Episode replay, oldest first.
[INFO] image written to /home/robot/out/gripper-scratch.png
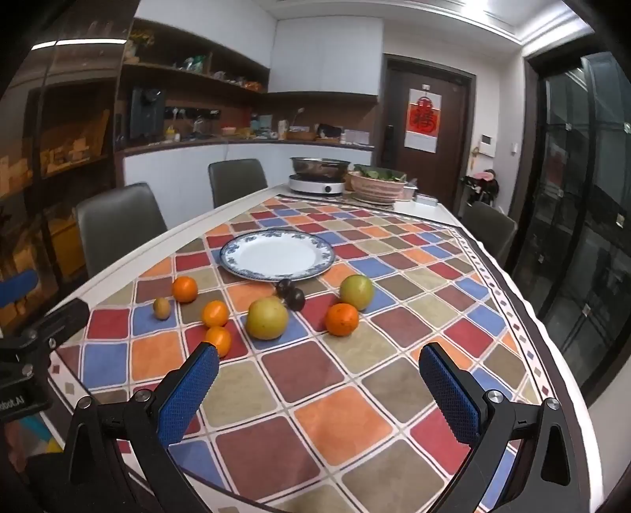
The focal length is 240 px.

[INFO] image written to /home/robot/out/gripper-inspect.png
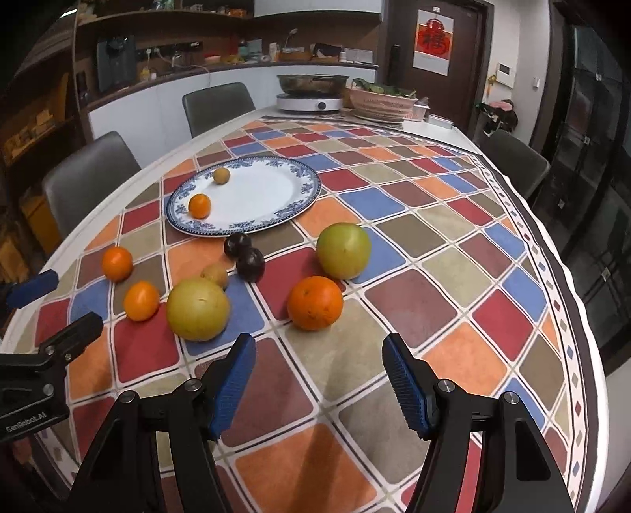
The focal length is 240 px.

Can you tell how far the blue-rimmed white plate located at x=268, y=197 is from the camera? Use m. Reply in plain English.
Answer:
The blue-rimmed white plate located at x=268, y=197 is at a depth of 0.310 m.
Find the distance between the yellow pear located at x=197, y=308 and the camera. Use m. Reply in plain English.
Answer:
The distance from the camera to the yellow pear located at x=197, y=308 is 0.148 m.
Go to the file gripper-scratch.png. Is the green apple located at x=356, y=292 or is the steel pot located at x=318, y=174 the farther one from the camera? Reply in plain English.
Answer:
From the camera's viewpoint, the farther of the green apple located at x=356, y=292 and the steel pot located at x=318, y=174 is the steel pot.
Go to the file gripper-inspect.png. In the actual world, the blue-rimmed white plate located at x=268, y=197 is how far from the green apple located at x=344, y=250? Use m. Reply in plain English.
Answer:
Straight-line distance, the blue-rimmed white plate located at x=268, y=197 to the green apple located at x=344, y=250: 0.167 m.
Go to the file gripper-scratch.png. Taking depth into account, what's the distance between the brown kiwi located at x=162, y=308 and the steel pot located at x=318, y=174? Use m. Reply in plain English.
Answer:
Taking depth into account, the brown kiwi located at x=162, y=308 and the steel pot located at x=318, y=174 are 0.834 m apart.
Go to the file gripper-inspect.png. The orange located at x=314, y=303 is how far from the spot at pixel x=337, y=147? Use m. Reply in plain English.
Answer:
The actual distance between the spot at pixel x=337, y=147 and the orange located at x=314, y=303 is close to 0.412 m.
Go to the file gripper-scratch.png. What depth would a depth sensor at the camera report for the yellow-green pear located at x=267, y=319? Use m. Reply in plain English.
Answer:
The distance between the lens and the yellow-green pear located at x=267, y=319 is 0.253 m.
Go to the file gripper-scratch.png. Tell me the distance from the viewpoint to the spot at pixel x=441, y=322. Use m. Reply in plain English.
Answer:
Relative to the camera, the spot at pixel x=441, y=322 sits at a depth of 0.327 m.
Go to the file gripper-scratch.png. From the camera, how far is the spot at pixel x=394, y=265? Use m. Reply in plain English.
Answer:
The spot at pixel x=394, y=265 is at a depth of 0.477 m.
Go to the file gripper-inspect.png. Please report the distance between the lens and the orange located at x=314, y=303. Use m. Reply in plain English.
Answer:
The camera depth at the orange located at x=314, y=303 is 0.166 m.
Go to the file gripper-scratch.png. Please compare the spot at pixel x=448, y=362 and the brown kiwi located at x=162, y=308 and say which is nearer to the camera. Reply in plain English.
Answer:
Looking at the spot at pixel x=448, y=362 and the brown kiwi located at x=162, y=308, the camera sits closer to the spot at pixel x=448, y=362.
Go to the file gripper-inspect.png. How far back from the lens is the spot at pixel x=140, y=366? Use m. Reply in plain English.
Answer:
The distance from the camera to the spot at pixel x=140, y=366 is 0.150 m.
